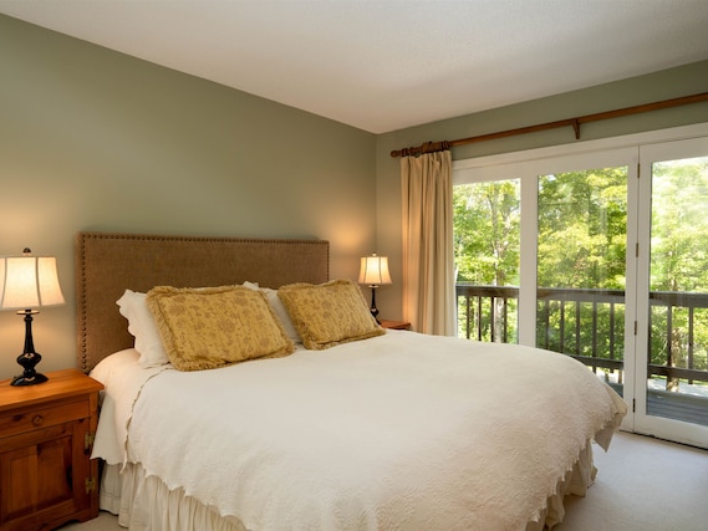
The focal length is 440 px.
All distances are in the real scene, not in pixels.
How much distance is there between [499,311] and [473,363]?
1.86m

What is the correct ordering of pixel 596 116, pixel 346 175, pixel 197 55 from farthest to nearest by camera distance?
pixel 346 175 → pixel 596 116 → pixel 197 55

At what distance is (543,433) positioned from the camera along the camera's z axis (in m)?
1.71

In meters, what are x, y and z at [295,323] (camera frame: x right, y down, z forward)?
(-0.38, 0.38, 2.83)

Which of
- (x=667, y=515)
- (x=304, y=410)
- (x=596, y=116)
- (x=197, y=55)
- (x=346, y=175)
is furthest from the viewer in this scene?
(x=346, y=175)

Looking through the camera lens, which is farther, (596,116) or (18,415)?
(596,116)

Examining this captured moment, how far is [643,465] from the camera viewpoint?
2.78 metres

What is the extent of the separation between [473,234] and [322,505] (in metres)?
3.29

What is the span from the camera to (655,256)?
322cm

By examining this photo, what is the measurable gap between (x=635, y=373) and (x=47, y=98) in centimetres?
428

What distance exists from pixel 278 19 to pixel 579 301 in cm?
299

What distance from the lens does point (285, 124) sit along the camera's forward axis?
369cm

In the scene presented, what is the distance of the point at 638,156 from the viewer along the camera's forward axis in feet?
10.6

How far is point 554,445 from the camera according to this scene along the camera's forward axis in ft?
5.70

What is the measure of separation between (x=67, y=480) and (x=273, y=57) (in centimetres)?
261

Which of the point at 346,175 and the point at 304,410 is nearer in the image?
the point at 304,410

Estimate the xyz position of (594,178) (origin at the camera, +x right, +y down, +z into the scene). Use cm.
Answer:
(185, -67, 343)

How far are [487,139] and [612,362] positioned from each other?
2079 mm

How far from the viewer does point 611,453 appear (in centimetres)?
296

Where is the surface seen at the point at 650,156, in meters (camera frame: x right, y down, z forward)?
(2.12, -0.78, 3.19)

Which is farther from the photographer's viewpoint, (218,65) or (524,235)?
(524,235)

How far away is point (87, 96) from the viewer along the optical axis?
256cm

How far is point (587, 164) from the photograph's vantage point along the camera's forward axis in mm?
3444
